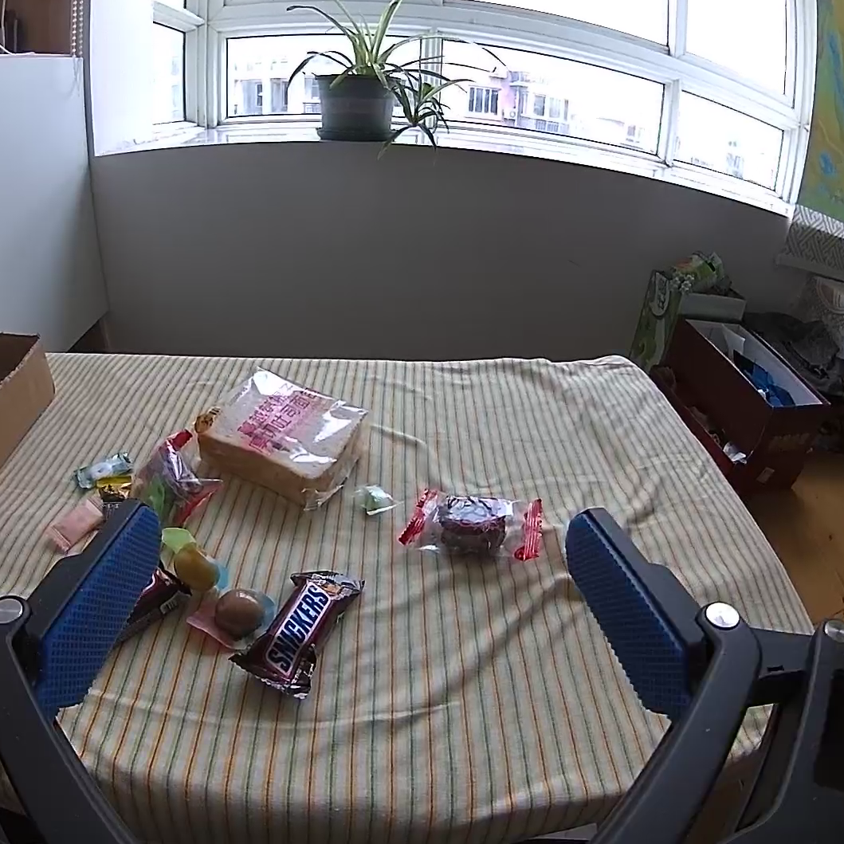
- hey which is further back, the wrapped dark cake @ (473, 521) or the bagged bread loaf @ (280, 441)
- The bagged bread loaf.
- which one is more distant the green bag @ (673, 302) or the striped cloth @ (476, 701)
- The green bag.
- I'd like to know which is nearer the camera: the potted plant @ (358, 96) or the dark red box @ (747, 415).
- The dark red box.
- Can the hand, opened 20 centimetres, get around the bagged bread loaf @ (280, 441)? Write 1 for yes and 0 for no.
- 1
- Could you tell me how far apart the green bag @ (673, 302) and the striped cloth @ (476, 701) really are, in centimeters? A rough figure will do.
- About 84 centimetres.
